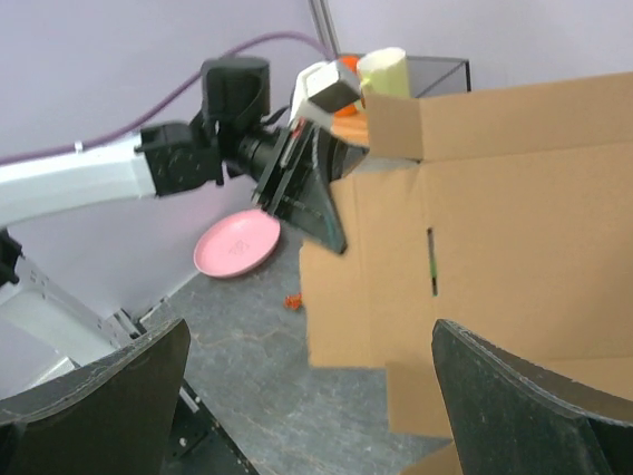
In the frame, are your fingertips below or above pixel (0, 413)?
Above
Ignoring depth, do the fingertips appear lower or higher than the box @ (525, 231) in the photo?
Lower
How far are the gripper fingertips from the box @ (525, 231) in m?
About 0.288 m
